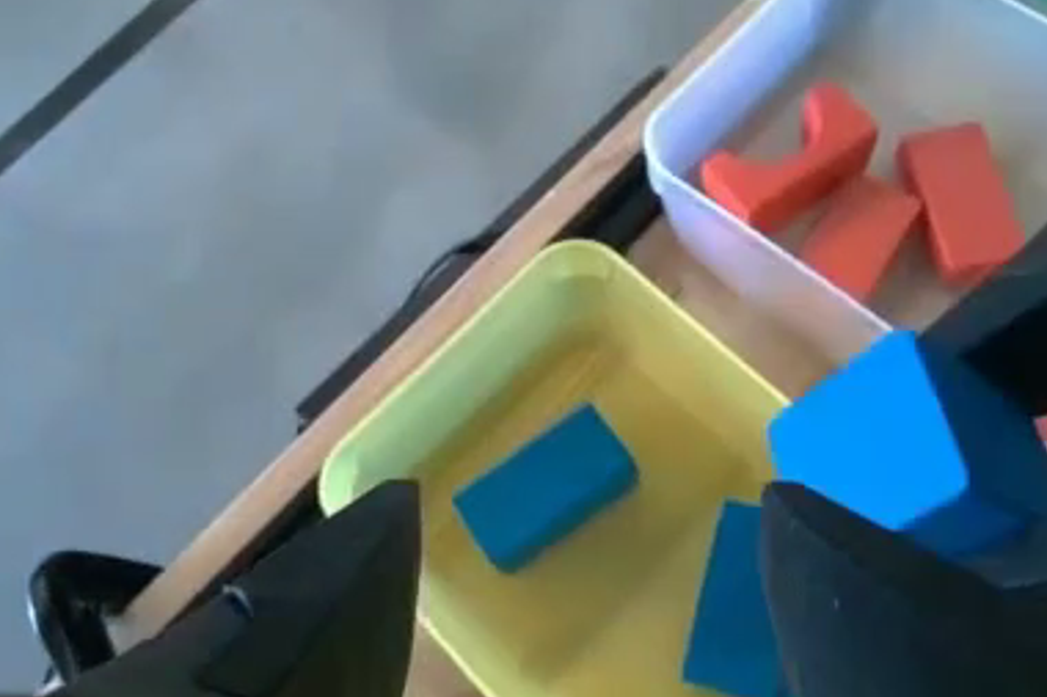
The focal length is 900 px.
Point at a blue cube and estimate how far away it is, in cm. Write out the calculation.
Location: (552, 486)
Edge pixels: (477, 538), (619, 439)
Size in pixels = √((619 - 477)² + (538 - 439)²) = 173 px
Real size ≈ 6.0 cm
Distance = focal length × real size / size in pixels = 900 × 6.0 / 173 = 31.2 cm
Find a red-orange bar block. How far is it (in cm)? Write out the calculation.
Location: (949, 169)
Edge pixels: (928, 214), (1005, 185)
Size in pixels = √((1005 - 928)² + (214 - 185)²) = 82 px
Real size ≈ 3.1 cm
Distance = focal length × real size / size in pixels = 900 × 3.1 / 82 = 34.0 cm
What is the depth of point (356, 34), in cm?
155.1
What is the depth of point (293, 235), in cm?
143.1
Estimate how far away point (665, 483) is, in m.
0.33
